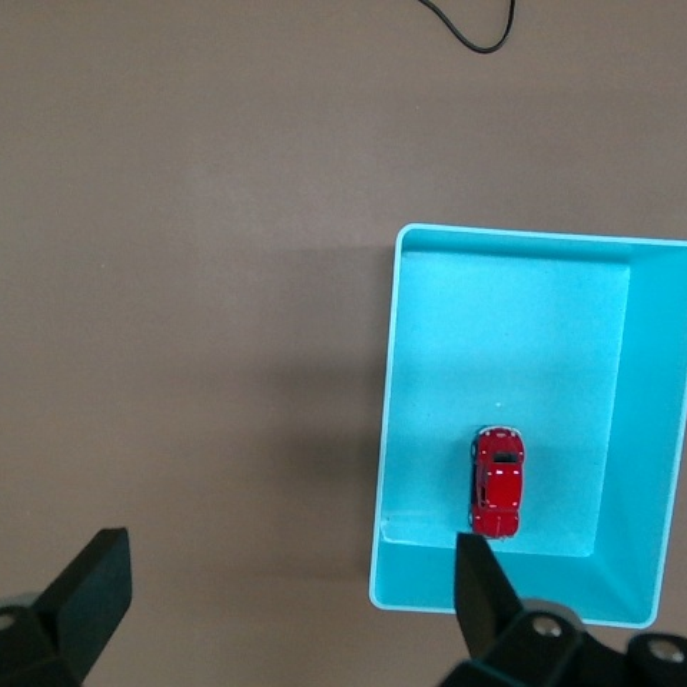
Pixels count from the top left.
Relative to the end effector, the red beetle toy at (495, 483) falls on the right.
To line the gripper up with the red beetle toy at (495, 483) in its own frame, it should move 157 mm to the right and 99 mm down.
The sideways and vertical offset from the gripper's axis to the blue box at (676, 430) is 285 mm to the right and 39 mm down.
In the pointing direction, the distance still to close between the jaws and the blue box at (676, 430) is 267 mm.
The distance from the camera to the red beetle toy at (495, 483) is 490 mm.
